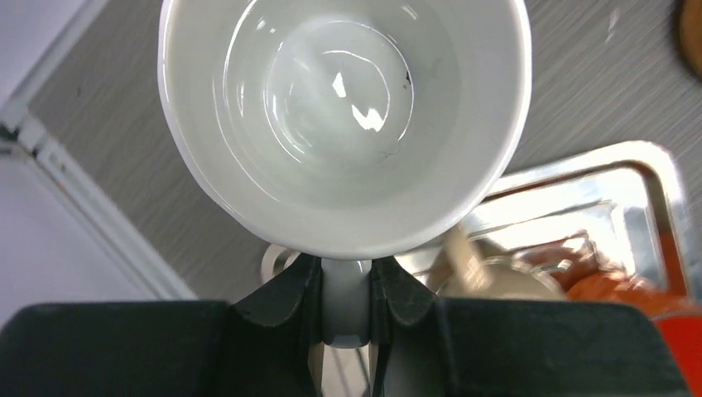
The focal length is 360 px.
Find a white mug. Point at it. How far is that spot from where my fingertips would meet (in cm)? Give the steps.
Where the fingertips would meet: pixel (344, 243), depth ≈ 14.9 cm
White mug: pixel (347, 102), depth ≈ 11.9 cm
Forward = object depth - fingertip depth = 11.9 - 14.9 = -3.0 cm
Right of the fingertips ≈ 0.1 cm
Down from the fingertips ≈ -5.0 cm
Total distance = √(forward² + right² + down²) = √((-3.0)² + 0.1² + (-5.0)²) = 5.8 cm
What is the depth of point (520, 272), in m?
0.248
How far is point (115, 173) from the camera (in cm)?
35.3
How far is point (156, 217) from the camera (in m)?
0.351
